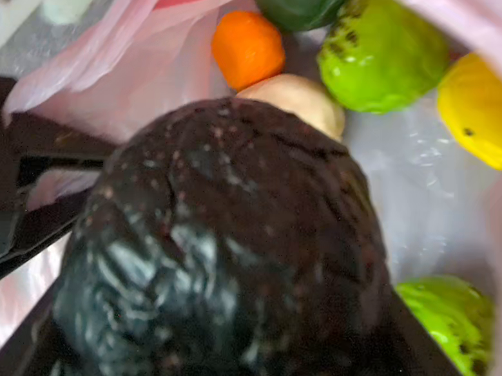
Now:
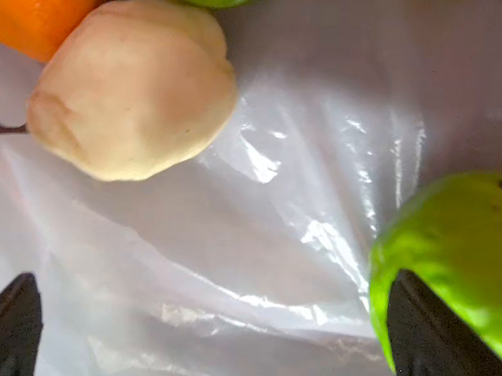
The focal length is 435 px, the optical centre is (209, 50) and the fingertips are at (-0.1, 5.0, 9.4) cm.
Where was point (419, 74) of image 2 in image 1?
[456, 208]
